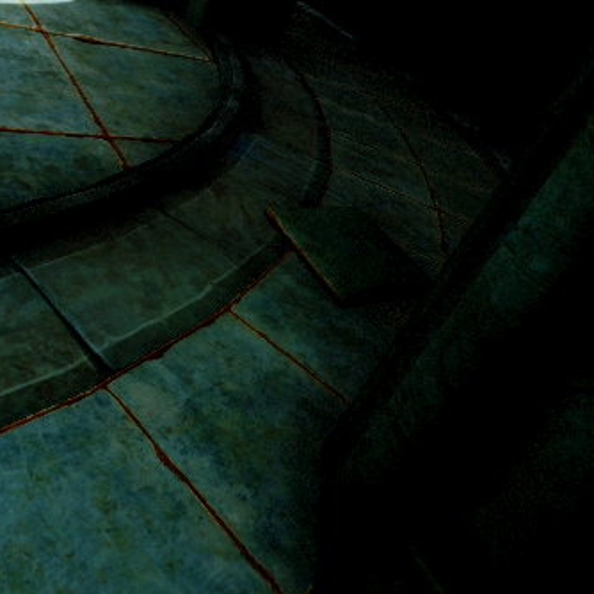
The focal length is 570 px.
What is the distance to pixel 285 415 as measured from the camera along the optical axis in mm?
2304

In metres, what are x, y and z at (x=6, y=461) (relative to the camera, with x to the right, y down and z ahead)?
(-0.85, 0.46, 1.73)

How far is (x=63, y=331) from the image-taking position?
2.14 meters

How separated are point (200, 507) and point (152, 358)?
1.93ft

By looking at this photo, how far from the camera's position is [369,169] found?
14.9 ft

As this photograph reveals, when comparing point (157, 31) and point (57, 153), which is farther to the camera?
point (157, 31)

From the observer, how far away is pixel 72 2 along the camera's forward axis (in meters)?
4.95

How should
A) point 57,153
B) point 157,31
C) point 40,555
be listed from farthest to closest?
point 157,31
point 57,153
point 40,555

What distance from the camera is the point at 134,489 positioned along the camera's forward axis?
6.04 feet

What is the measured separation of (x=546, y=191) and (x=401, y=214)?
287 cm

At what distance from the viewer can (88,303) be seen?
7.50 ft

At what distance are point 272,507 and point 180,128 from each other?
2.77m

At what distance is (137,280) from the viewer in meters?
2.50

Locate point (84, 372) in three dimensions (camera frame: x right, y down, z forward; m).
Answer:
(-0.75, 0.25, 2.06)

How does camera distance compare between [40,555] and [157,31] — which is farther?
[157,31]

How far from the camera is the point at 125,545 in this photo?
5.65ft

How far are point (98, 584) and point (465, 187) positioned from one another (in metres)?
4.44

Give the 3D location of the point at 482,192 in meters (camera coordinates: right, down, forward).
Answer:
(1.71, -1.00, 5.23)

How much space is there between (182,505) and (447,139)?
5.30 metres

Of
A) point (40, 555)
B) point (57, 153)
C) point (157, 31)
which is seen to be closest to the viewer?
point (40, 555)

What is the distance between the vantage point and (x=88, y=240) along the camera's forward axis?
2.55 m

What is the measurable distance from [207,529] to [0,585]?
56 cm
